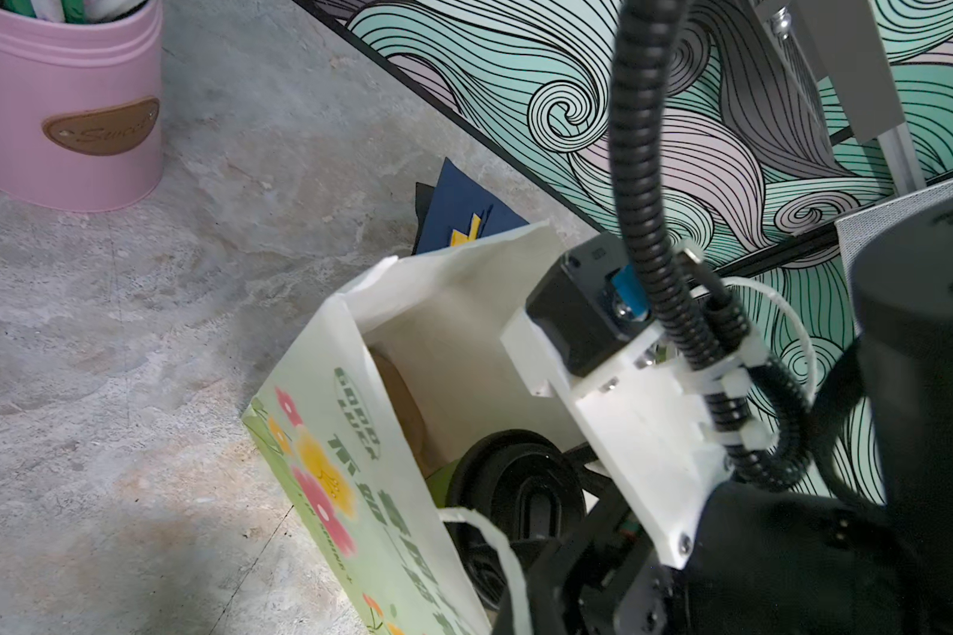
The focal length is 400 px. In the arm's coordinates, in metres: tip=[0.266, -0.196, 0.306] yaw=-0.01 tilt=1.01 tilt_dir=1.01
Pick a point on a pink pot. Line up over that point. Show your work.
Pink pot: at (67, 119)
Spot straight below the gripper: (268, 544)
Offset right in the image ≈ -0.147 m
Offset up in the image ≈ 0.205 m
Image right, in the arm's axes = (cos(yaw), sin(yaw)) = (cos(-0.01), sin(-0.01)) = (1.000, -0.010)
Image up, in the arm's axes = (-sin(yaw), cos(yaw)) = (0.010, 1.000)
Move = offset right × image right + offset up × image up = -0.147 × (1.000, -0.010) + 0.205 × (0.010, 1.000) = (-0.145, 0.206) m
Target = tip + move = (0.266, -0.196) + (-0.145, 0.206) = (0.121, 0.010) m
Distance to move = √((-0.145)² + 0.206²) = 0.252 m
Already lined up (within 0.02 m)? 0.252 ≥ 0.02, so no
